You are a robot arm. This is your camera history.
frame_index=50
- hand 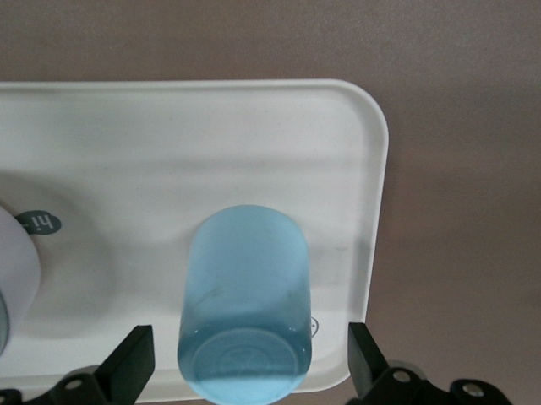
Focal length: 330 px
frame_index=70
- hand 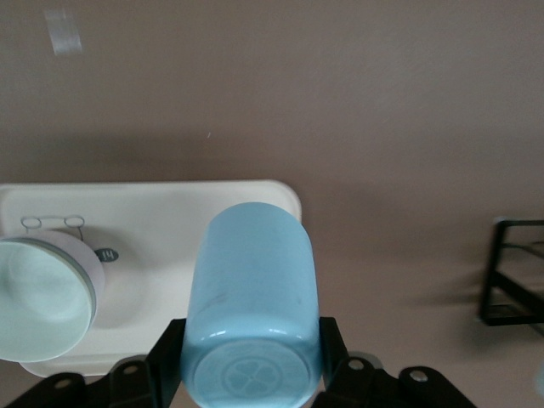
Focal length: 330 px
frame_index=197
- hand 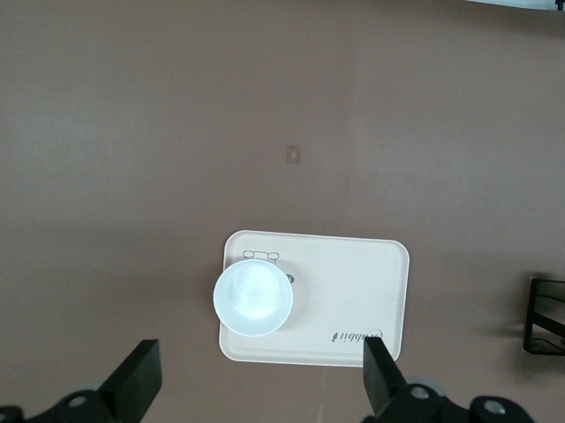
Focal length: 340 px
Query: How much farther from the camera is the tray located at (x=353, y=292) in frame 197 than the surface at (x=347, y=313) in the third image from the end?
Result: 0.345m
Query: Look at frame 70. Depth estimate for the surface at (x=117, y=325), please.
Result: 0.362m
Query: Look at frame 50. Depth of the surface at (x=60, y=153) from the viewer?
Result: 0.176m
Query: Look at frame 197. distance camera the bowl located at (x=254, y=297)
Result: 0.553m
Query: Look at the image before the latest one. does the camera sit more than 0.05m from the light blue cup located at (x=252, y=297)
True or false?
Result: true
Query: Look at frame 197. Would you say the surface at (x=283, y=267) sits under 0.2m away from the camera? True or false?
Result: false
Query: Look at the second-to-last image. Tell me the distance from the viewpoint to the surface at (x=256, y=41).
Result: 0.291m
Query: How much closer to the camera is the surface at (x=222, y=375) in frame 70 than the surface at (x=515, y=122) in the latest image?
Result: 0.447m
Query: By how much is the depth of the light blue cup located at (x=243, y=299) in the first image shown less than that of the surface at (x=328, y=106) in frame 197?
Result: 0.426m
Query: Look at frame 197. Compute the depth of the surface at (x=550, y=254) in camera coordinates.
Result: 0.586m
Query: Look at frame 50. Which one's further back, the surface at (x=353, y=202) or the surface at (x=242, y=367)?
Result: the surface at (x=353, y=202)
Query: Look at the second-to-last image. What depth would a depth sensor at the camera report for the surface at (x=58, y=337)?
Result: 0.318m
